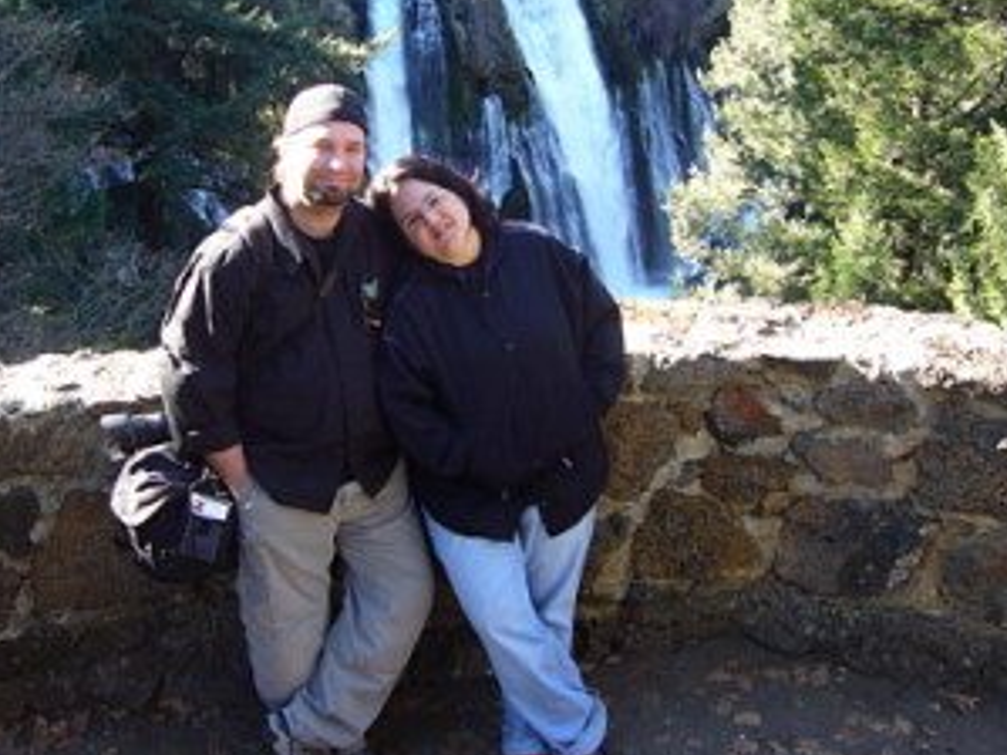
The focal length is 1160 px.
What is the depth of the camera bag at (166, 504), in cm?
243.6
